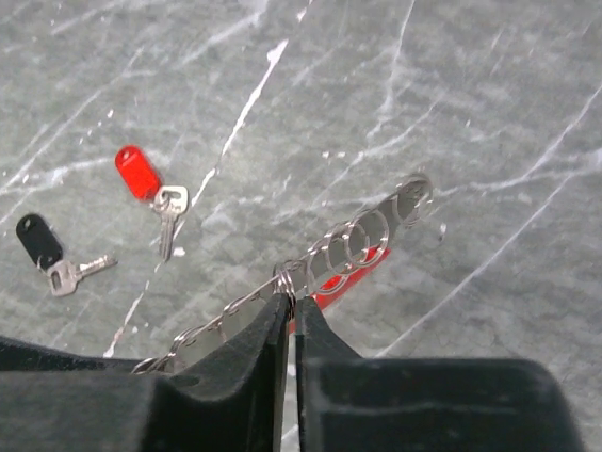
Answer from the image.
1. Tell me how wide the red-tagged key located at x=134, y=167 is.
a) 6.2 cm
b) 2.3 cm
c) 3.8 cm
b
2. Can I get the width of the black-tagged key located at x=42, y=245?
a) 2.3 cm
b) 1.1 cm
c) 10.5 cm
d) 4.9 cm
a
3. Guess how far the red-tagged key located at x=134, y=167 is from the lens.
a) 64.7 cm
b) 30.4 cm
b
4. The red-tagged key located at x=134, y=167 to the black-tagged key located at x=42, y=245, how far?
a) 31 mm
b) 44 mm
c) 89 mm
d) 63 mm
c
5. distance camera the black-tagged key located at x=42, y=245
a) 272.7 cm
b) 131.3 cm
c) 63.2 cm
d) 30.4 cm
d
